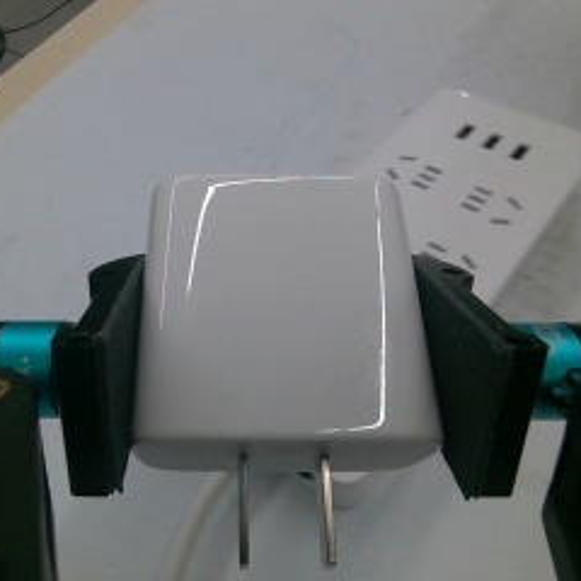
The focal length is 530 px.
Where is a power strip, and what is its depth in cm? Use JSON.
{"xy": [485, 165], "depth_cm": 25.1}
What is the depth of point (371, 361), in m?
0.073
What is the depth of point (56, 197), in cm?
32.0
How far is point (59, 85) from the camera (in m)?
0.395
